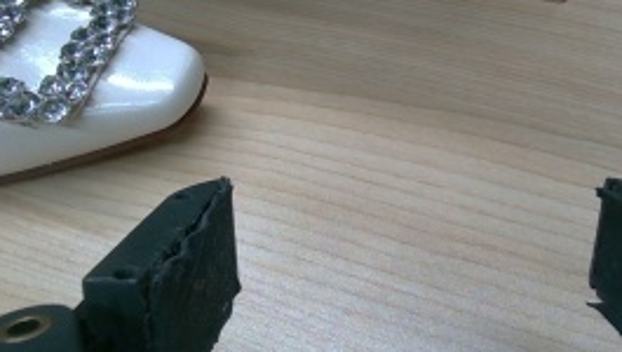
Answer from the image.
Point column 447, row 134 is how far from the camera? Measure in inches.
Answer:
It's roughly 6.5 inches from the lens.
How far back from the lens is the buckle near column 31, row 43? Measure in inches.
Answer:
It's about 6.4 inches away.
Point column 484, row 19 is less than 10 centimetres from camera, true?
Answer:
No
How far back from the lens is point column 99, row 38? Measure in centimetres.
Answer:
The camera is 16.5 centimetres from point column 99, row 38.
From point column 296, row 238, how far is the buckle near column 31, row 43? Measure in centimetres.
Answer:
Somewhere around 9.9 centimetres.
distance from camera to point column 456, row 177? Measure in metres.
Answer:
Its depth is about 0.153 metres.
